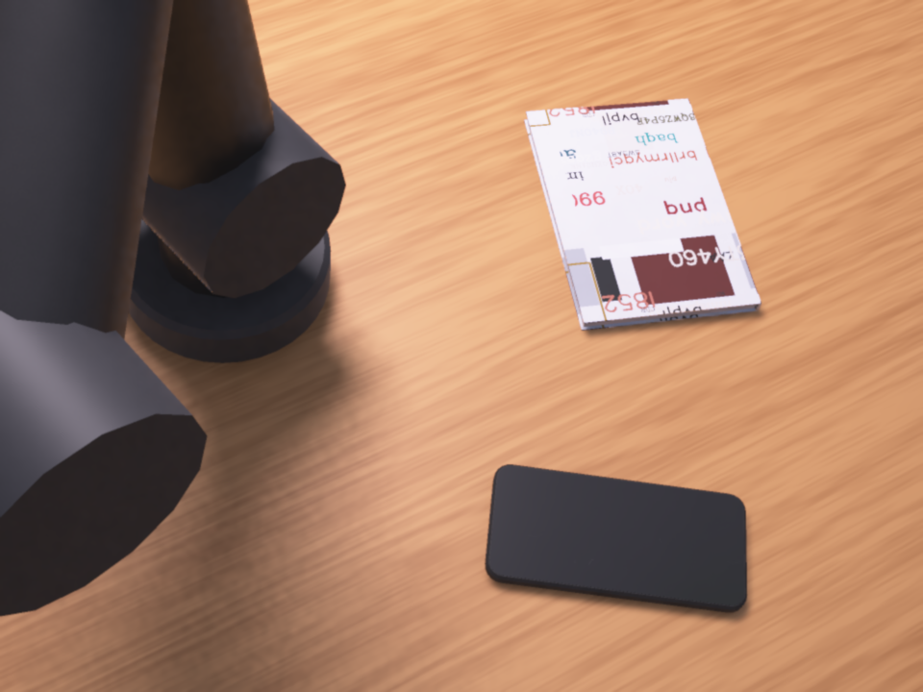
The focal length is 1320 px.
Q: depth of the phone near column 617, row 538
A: 759 mm
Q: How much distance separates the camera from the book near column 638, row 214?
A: 881 mm
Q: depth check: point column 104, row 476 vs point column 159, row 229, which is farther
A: point column 159, row 229
